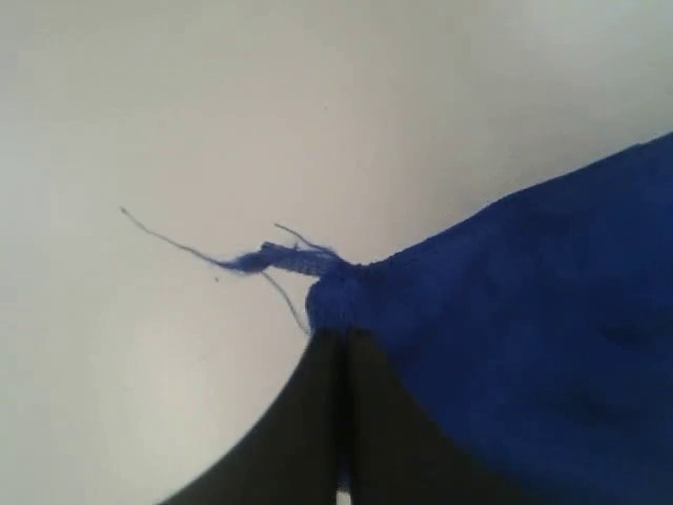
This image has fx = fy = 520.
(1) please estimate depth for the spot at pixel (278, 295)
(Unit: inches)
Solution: 15.7 in
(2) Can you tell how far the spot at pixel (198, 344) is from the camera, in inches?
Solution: 15.4 in
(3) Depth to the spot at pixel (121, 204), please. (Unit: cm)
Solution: 42.9 cm
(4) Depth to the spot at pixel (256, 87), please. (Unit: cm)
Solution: 45.5 cm
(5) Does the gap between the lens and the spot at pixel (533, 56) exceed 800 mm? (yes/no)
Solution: No
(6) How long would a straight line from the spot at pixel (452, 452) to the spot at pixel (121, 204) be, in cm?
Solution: 40.9 cm
